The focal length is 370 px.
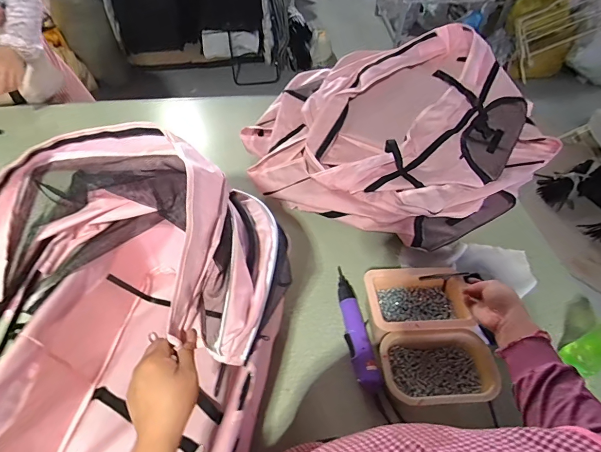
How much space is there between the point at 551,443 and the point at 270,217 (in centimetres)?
43.9

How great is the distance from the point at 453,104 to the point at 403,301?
1.916 ft

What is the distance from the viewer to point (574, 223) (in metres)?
2.16

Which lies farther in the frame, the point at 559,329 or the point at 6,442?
the point at 559,329

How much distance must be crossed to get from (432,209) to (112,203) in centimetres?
66.7

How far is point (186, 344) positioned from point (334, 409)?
0.38 metres

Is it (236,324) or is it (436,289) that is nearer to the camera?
(236,324)

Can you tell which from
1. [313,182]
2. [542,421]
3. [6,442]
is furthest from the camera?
[313,182]

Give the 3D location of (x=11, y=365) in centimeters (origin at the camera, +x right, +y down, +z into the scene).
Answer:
(-39.3, 18.9, 50.7)

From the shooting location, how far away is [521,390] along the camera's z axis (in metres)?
0.51

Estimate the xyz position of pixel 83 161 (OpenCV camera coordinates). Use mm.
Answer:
(-336, -100, 578)

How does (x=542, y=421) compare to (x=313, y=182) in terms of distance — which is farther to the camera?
(x=313, y=182)

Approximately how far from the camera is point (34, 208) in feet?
1.89

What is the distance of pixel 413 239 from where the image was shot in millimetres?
894

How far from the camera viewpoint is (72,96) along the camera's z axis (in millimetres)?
1367

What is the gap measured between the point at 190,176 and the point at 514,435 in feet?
1.42

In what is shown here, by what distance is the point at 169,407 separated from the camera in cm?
39.9

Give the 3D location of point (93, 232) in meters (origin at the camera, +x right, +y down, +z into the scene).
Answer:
(-0.351, 0.011, 0.631)

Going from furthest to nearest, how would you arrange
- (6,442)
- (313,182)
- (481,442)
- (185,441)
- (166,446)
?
1. (313,182)
2. (185,441)
3. (6,442)
4. (166,446)
5. (481,442)

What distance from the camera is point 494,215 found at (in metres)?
0.94

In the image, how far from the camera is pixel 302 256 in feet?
3.01

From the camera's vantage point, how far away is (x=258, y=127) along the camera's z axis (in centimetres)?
113.3

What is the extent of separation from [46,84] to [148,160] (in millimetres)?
1055
